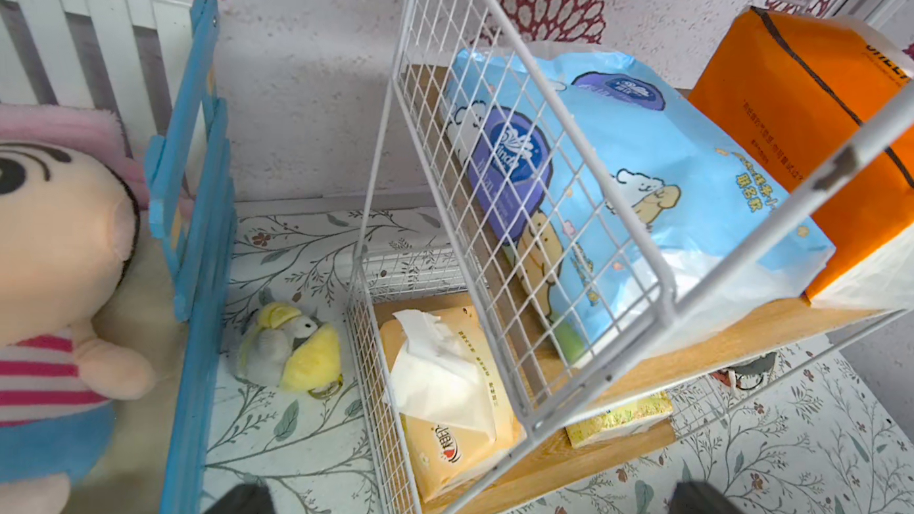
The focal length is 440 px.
in the image, relative to the light blue pack, is the plush doll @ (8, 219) left or right?
A: right
B: left

B

Suppose the gripper extends 20 cm forward. Do the fingertips end up beyond the point level with the light blue pack?
A: Yes
B: No

A

Would the fingertips stop short of the plush doll with the gripper advancing 7 cm?
A: No
B: Yes

B

